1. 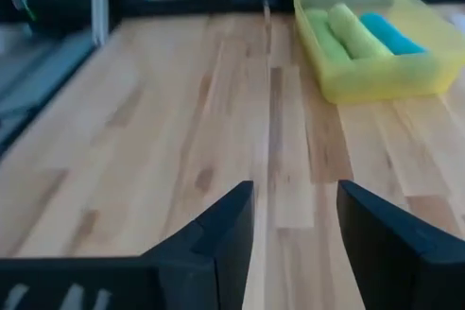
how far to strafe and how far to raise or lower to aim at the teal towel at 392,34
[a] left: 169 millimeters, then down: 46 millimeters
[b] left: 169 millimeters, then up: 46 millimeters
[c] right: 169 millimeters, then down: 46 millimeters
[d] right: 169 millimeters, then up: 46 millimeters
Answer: [d]
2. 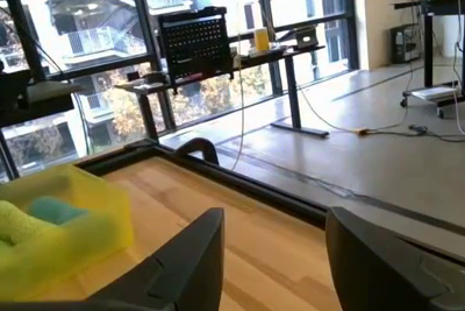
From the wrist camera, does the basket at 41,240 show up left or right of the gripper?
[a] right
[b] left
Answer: [b]
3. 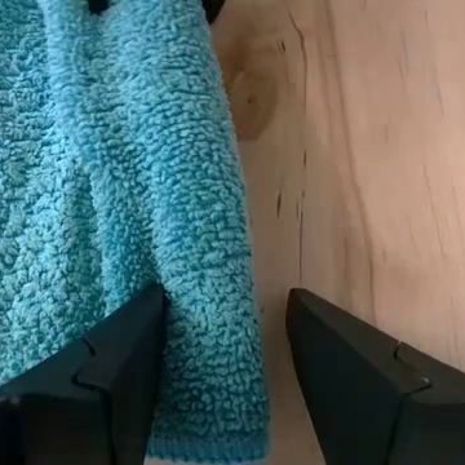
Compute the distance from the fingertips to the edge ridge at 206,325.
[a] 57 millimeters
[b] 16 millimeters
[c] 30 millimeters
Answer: [b]
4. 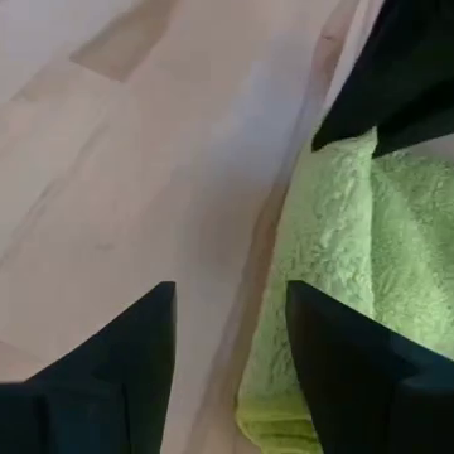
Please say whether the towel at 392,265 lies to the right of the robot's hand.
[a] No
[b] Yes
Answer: [b]
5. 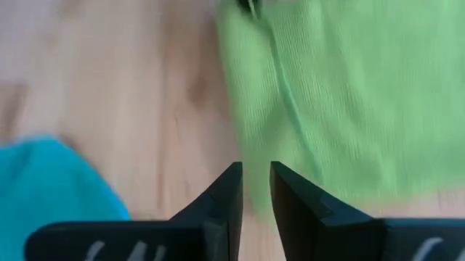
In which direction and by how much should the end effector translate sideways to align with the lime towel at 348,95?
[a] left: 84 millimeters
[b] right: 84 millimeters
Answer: [b]
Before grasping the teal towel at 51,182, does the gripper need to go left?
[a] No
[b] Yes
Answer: [b]
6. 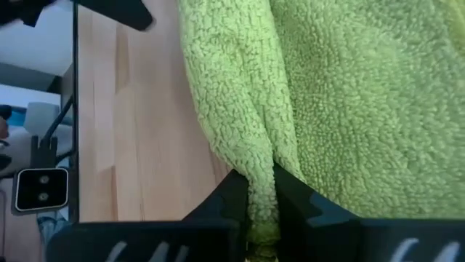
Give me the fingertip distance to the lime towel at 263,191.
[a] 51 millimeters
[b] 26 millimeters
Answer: [b]
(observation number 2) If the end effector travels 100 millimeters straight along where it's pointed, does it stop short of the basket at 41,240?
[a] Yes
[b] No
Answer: [a]
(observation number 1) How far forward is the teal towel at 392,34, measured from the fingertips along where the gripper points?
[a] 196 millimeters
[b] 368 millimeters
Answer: [b]
